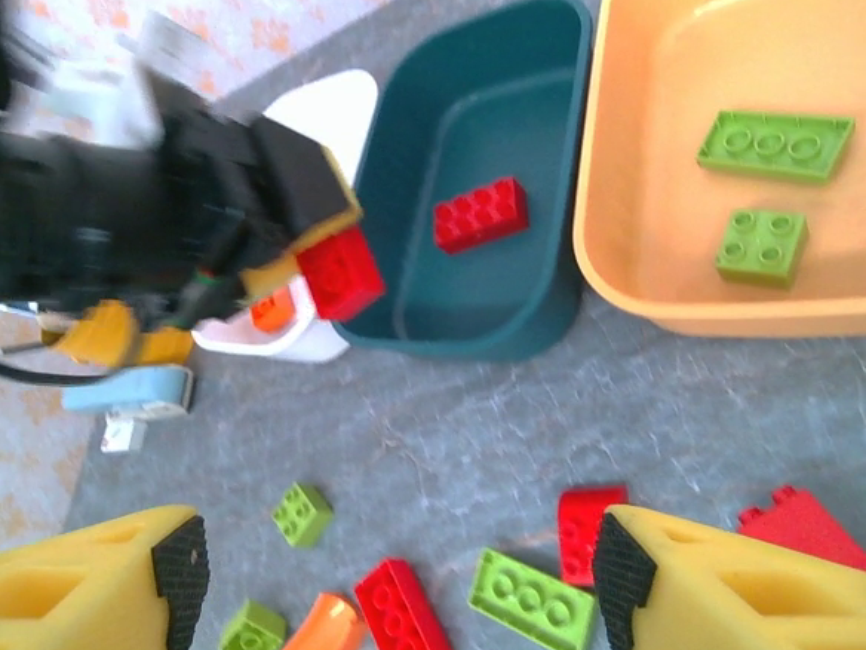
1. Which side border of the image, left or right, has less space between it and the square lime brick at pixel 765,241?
Right
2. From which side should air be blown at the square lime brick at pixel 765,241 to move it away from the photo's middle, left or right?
Left
